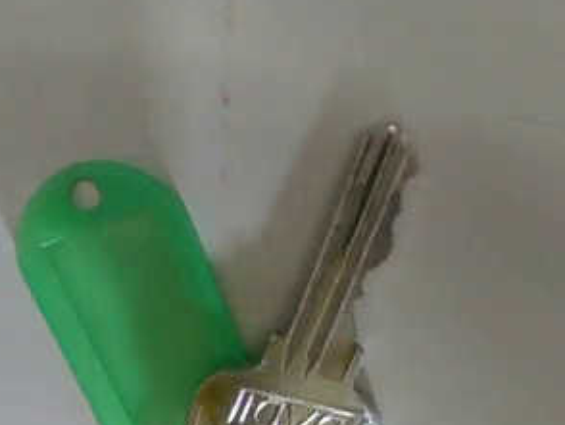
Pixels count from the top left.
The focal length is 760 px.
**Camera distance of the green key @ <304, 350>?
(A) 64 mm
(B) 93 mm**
B

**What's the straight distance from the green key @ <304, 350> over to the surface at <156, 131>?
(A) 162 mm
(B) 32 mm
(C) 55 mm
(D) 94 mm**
B

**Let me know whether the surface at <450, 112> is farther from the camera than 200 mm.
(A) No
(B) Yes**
A

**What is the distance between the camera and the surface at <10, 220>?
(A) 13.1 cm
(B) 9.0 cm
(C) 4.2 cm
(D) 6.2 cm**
B

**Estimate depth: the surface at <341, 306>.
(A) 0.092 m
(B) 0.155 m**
A

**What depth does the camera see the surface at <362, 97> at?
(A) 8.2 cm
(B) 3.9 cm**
A

